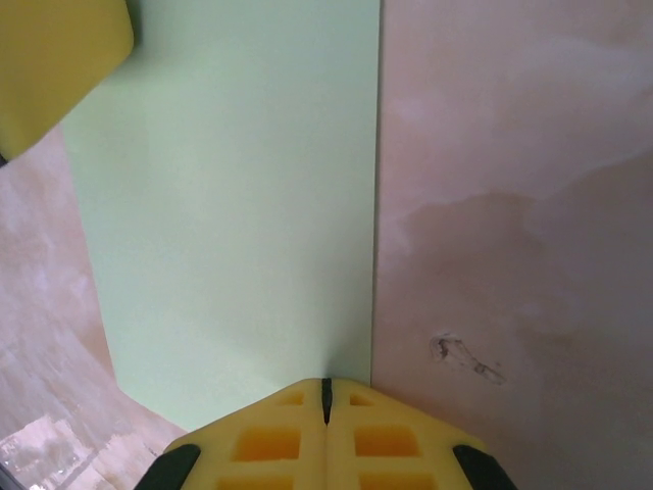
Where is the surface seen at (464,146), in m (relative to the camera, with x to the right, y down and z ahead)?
(0.022, -0.016, 0.063)

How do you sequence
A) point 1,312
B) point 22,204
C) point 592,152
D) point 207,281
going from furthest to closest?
point 1,312, point 22,204, point 207,281, point 592,152

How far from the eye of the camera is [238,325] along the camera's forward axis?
0.341 ft

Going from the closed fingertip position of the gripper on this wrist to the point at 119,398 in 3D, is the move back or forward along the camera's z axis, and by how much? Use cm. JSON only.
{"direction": "forward", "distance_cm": 6.0}

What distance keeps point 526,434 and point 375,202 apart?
0.050 m

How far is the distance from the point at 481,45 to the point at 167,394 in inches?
5.18

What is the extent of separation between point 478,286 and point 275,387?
0.060 metres

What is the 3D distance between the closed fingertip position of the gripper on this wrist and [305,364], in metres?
0.010

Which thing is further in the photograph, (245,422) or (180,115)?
(180,115)

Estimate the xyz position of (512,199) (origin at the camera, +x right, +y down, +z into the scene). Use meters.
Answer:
(0.029, -0.008, 0.062)

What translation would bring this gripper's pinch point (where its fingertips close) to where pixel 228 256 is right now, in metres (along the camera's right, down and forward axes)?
(-0.025, -0.034, 0.005)

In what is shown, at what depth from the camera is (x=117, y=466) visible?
174mm

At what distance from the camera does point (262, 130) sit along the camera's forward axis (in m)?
0.082

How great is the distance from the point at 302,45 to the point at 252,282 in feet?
0.172

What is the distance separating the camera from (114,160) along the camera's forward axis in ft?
0.364

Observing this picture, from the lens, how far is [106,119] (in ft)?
0.352

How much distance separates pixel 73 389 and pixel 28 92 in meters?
0.149

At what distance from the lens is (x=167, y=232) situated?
108mm

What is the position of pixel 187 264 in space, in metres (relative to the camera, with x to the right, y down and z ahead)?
(-0.037, 0.004, 0.107)

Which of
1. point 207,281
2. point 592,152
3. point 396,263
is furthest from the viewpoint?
point 207,281

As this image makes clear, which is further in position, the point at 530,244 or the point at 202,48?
the point at 202,48

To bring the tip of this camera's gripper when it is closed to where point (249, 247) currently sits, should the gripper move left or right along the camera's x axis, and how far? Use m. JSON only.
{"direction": "left", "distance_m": 0.019}

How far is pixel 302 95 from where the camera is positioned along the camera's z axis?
75 millimetres

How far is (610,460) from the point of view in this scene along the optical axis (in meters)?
0.065

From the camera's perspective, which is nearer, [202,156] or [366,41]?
[366,41]

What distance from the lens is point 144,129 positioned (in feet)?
0.330
